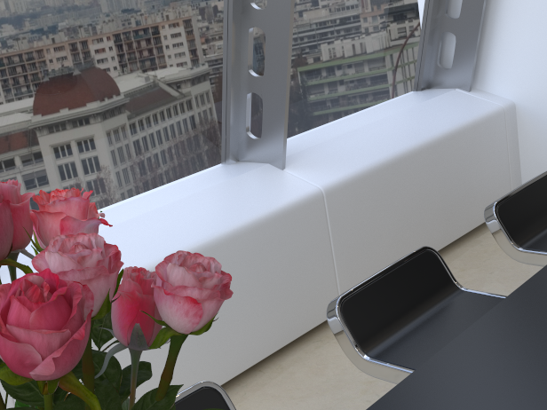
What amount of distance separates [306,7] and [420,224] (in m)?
1.20

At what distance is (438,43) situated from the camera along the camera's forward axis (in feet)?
15.1

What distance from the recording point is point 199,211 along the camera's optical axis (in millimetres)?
3160

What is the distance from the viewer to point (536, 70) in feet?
14.2

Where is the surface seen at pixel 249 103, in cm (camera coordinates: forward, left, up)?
(358, 11, 46)

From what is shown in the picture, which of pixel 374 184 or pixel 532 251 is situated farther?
pixel 374 184

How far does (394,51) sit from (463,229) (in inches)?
41.8

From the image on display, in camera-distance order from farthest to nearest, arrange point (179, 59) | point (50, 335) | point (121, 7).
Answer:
point (179, 59) > point (121, 7) > point (50, 335)

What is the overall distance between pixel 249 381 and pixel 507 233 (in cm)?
143

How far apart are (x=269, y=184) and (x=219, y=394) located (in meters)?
1.99

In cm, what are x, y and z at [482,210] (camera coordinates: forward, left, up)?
(434, -114, -3)

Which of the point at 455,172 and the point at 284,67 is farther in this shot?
the point at 455,172

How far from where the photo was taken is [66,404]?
0.58m

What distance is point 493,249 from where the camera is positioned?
411 cm

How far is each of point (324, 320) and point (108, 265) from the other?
9.87 feet

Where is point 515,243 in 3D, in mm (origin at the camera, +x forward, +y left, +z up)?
(2135, -648, -103)

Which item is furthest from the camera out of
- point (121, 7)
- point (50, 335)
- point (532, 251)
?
point (121, 7)

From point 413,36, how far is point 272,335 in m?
2.10

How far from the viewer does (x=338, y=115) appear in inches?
167

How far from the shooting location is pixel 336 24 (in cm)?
395

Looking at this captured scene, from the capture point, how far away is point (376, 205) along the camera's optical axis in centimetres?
367

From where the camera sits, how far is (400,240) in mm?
3829

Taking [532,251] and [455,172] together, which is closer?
[532,251]
